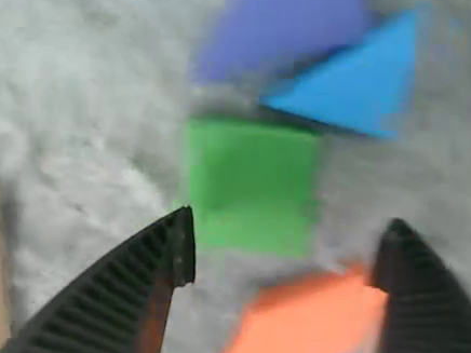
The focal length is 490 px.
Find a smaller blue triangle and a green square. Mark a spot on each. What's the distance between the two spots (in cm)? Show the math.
Smaller blue triangle: at (354, 83), depth ≈ 12.7 cm
Green square: at (249, 181), depth ≈ 13.2 cm
Difference in the image plane ≈ 3.8 cm
Depth difference = 13.2 - 12.7 = 0.5 cm
Distance = √(difference in the image plane² + depth difference²) = √(3.8² + 0.5²) = 3.8 cm
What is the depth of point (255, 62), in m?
0.126
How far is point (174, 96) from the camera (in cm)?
13.6
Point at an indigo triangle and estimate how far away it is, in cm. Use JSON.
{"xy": [295, 2], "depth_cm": 12.2}
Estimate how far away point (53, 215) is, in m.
0.144
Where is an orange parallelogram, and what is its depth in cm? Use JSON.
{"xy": [295, 326], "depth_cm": 14.5}
